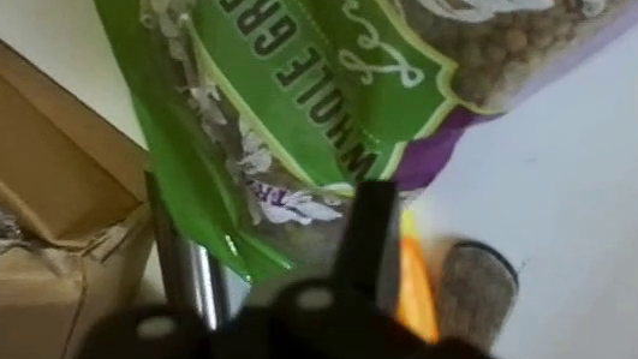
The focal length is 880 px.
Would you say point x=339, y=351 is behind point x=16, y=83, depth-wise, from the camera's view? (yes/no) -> No
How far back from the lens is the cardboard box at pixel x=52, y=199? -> The camera is 343 mm from the cardboard box at pixel x=52, y=199.
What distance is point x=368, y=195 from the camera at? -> The camera is 149 mm from point x=368, y=195.
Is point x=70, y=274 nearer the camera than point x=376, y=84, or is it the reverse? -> Point x=376, y=84 is nearer the lens.
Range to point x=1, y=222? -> Maybe 341 mm.
